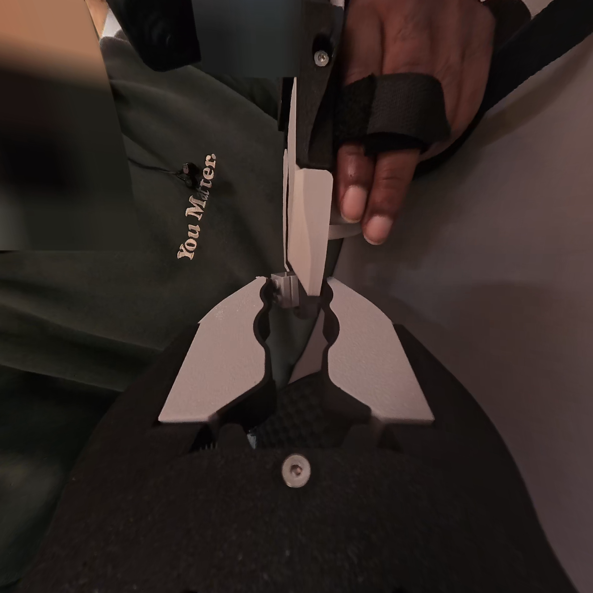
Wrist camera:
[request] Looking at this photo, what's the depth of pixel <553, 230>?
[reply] about 12.8 cm
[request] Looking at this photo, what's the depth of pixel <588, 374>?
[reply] about 10.5 cm
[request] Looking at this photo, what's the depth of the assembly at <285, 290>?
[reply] about 12.3 cm
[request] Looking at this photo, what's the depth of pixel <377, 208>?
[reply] about 11.0 cm
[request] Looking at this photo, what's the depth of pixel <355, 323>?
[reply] about 9.4 cm
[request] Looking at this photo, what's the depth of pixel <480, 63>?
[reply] about 11.1 cm
